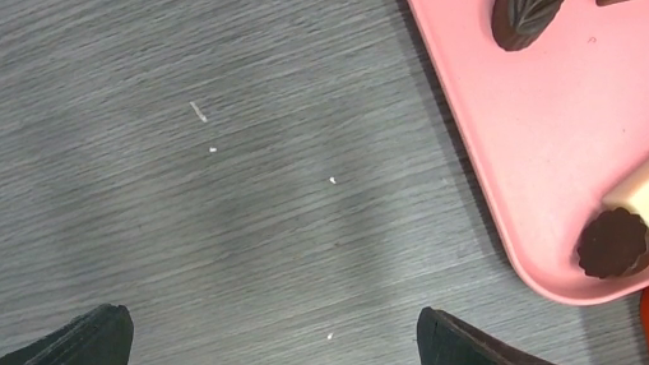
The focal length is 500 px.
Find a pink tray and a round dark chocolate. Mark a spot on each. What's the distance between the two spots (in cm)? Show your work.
Pink tray: pixel (559, 118), depth ≈ 21.3 cm
Round dark chocolate: pixel (616, 245), depth ≈ 20.6 cm
Offset across the image ≈ 5.8 cm
Depth offset = 21.3 - 20.6 = 0.7 cm
Straight-line distance = √(offset across the image² + depth offset²) = √(5.8² + 0.7²) = 5.8 cm
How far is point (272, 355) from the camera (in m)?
0.240
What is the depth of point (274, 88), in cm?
22.0
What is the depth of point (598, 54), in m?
0.208
